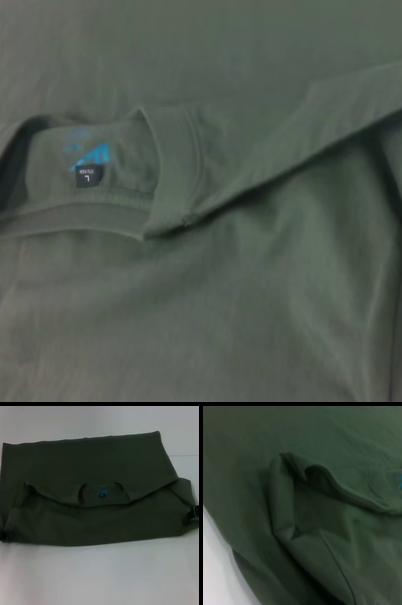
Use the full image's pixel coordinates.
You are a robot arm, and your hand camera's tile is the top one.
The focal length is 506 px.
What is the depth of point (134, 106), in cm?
32.2
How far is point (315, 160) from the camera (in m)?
0.251
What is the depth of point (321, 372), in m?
0.218
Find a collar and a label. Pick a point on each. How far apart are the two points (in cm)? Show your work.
Collar: pixel (176, 168), depth ≈ 29.0 cm
Label: pixel (86, 175), depth ≈ 32.0 cm
Difference in the image plane ≈ 6.0 cm
Depth difference = 32.0 - 29.0 = 3.0 cm
Distance = sqrt(difference in the image plane^2 + depth difference^2) = sqrt(6.0^2 + 3.0^2) = 6.7 cm
